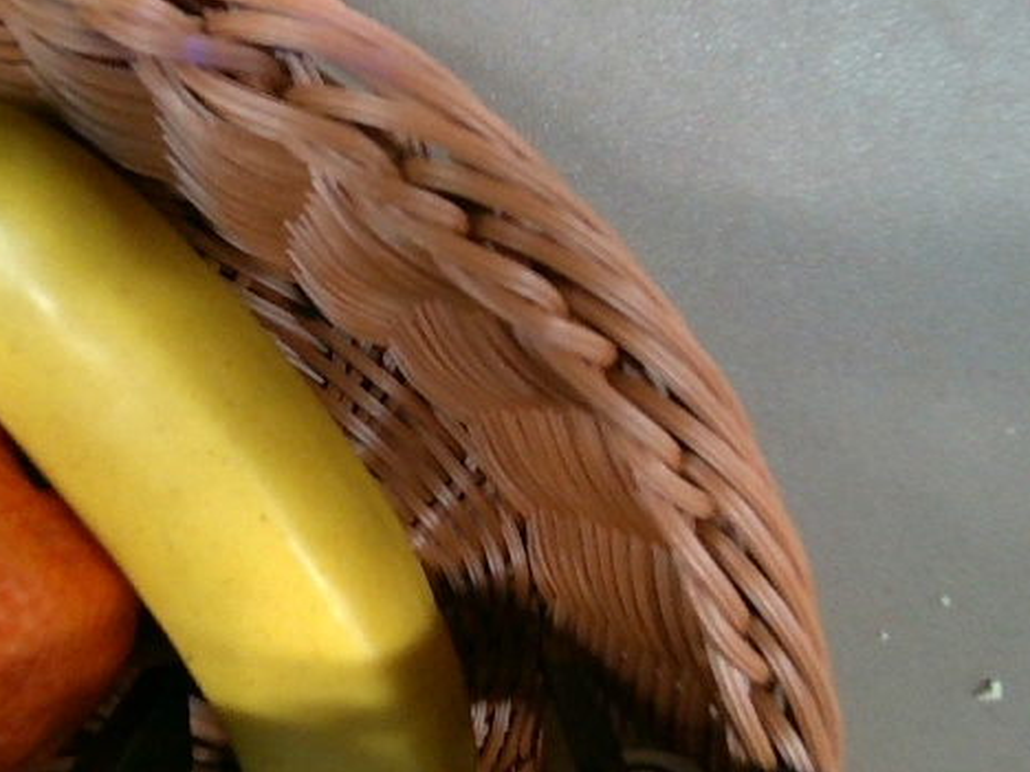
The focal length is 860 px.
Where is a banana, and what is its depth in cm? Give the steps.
Position in the image: (104, 344)
Edges: (99, 540), (326, 414)
Size in the image = √((326 - 99)² + (540 - 414)²) = 260 px
Physical size ≈ 3.8 cm
Distance from the camera = focal length × physical size / size in the image = 860 × 3.8 / 260 = 12.6 cm
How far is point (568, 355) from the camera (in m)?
0.093
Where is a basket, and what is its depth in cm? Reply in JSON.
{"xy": [560, 447], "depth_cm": 12.1}
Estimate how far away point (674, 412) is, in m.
0.096
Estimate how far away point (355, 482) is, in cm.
13.0
